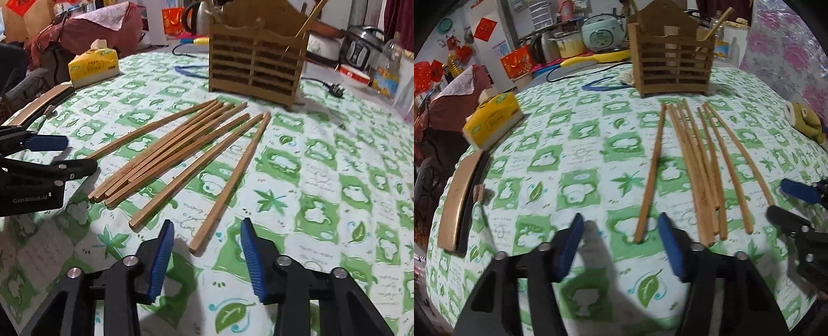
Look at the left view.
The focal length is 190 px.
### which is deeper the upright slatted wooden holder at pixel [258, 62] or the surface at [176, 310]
The upright slatted wooden holder at pixel [258, 62] is further.

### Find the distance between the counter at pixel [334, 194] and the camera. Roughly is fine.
The depth is 16 centimeters.

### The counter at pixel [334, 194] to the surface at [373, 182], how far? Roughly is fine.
They're about 8 centimeters apart.

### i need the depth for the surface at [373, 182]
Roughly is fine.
Around 17 centimeters.

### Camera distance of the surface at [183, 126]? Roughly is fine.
The camera is 22 centimeters from the surface at [183, 126].

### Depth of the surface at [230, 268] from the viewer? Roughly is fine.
It's roughly 11 centimeters from the lens.

